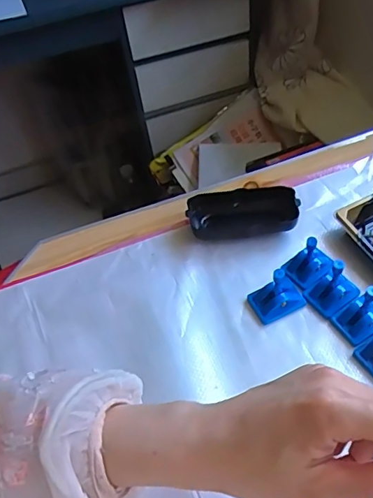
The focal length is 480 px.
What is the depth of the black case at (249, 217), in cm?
49.1
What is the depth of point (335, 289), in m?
0.40
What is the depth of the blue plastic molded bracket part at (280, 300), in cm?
41.8
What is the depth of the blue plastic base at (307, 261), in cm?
44.0
